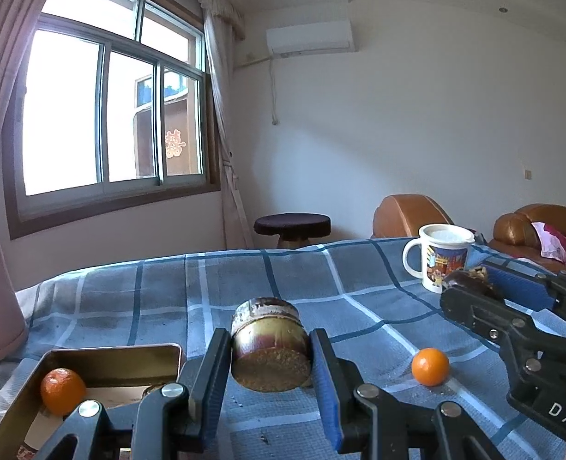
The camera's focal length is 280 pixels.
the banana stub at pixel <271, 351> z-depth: 4 inches
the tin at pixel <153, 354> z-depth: 9 inches
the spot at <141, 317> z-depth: 13 inches
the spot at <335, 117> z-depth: 95 inches
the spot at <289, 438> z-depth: 7 inches
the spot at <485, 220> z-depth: 87 inches
